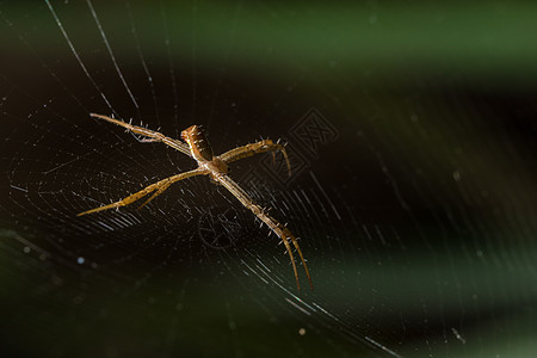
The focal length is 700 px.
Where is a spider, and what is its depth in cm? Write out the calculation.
Location: (214, 173)
Edges: (92, 116), (307, 266)
Size in pixels = √((307 − 92)² + (266 − 116)²) = 262 px
Real size ≈ 3.6 cm
Depth = focal length × real size / size in pixels = 700 × 3.6 / 262 = 9.6 cm
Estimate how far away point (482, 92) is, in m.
0.087
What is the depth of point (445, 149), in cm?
9.2
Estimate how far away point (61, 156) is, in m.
0.098
